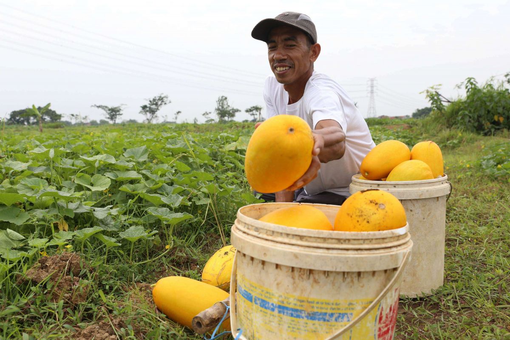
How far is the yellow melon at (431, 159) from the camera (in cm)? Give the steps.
Edge pixels: (433, 141), (433, 177)
Physical span ≈ 23.1 cm
Apparent span = 177 − 141 = 36 px
Focal length ≈ 400 px
Distance from the camera = focal length × physical span ÷ apparent span = 400 × 23.1 ÷ 36 = 256.7 cm
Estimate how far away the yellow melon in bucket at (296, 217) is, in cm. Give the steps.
Edge pixels: (259, 219), (333, 227)
Physical span ≈ 28.4 cm
Apparent span = √((333 − 259)² + (227 − 219)²) = 74 px
Distance from the camera = focal length × physical span ÷ apparent span = 400 × 28.4 ÷ 74 = 153.5 cm
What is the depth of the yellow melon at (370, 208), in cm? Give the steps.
Edge pixels: (334, 219), (406, 217)
Physical span ≈ 26.5 cm
Apparent span = √((406 − 334)² + (219 − 217)²) = 72 px
Distance from the camera = focal length × physical span ÷ apparent span = 400 × 26.5 ÷ 72 = 147.2 cm
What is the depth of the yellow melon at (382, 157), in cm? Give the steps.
Edge pixels: (362, 176), (404, 143)
Physical span ≈ 32.9 cm
Apparent span = √((404 − 362)² + (176 − 143)²) = 53 px
Distance from the camera = focal length × physical span ÷ apparent span = 400 × 32.9 ÷ 53 = 248.3 cm
